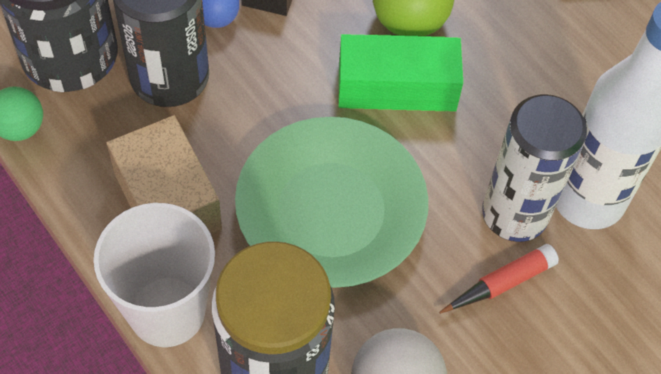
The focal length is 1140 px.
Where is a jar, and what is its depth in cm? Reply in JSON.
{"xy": [273, 312], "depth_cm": 69.4}
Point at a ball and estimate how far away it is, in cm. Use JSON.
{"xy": [19, 114], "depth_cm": 88.1}
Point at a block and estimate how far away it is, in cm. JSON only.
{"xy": [400, 72], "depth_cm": 90.8}
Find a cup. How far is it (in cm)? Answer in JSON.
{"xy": [157, 271], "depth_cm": 84.6}
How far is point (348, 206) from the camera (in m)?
0.891
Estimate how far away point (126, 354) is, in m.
1.795
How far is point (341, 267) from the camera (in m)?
0.858
